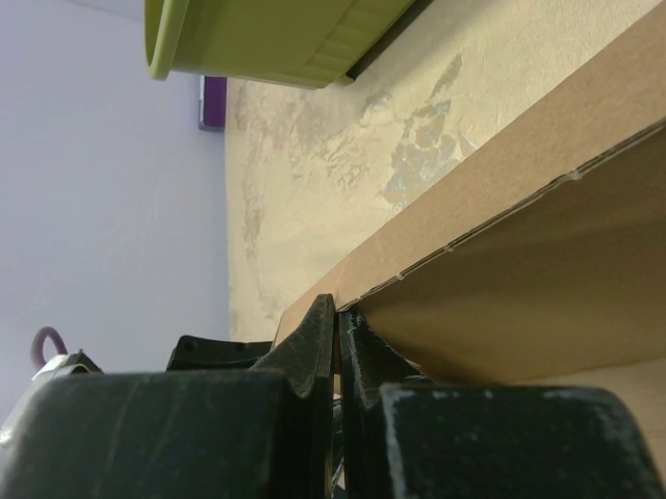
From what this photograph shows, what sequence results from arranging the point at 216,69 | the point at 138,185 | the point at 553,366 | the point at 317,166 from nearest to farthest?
the point at 553,366 → the point at 216,69 → the point at 317,166 → the point at 138,185

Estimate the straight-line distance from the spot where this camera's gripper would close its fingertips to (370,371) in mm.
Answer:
70

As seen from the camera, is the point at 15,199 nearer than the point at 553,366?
No

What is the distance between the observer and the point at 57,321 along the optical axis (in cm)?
64.1

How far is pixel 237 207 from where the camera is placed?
68.6 cm

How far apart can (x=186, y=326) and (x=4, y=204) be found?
336 millimetres

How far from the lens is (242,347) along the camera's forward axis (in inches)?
10.19

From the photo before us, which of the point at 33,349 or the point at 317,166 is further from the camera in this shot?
the point at 33,349

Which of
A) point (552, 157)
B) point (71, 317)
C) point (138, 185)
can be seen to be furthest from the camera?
point (138, 185)

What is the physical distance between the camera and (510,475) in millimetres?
29

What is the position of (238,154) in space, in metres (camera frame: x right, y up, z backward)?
(-0.172, 0.170, -0.686)

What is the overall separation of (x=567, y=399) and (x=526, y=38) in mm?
244

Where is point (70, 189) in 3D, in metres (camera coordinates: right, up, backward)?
(-0.445, 0.109, -0.665)

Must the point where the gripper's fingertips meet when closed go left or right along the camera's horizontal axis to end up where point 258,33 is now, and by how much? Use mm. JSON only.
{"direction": "left", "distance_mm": 55}

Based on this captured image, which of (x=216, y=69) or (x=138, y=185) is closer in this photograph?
(x=216, y=69)

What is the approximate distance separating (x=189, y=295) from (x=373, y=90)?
54.1cm

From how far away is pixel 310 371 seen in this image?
3.16 inches

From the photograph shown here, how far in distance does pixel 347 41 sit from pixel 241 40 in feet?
0.252

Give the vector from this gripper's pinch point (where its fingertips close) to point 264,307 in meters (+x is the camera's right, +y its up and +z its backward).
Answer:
(-0.105, -0.054, -0.423)

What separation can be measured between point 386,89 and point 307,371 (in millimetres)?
299

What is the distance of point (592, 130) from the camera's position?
6.9 centimetres

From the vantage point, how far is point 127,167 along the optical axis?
0.711m

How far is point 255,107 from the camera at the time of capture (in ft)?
1.997

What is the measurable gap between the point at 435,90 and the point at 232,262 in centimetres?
52.1

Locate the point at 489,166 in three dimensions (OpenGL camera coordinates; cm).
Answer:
(3.2, 1.9, -8.7)

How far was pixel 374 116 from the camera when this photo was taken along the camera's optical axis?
34.5cm

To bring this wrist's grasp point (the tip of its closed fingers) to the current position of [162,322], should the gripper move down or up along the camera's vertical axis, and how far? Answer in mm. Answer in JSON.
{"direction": "down", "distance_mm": 100}
